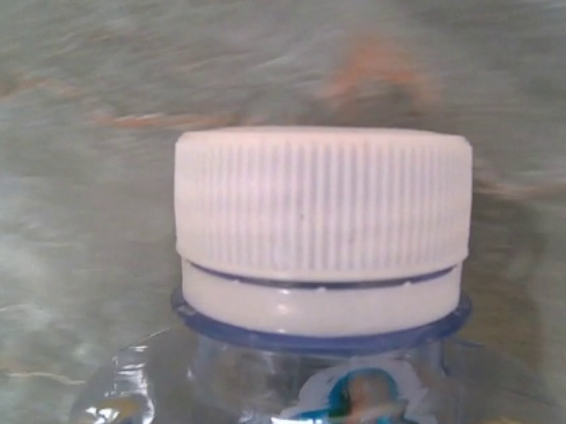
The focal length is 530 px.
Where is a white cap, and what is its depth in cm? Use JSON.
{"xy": [287, 212], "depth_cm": 7.2}
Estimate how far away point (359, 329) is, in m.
0.075
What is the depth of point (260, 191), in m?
0.073
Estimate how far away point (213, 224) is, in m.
0.077
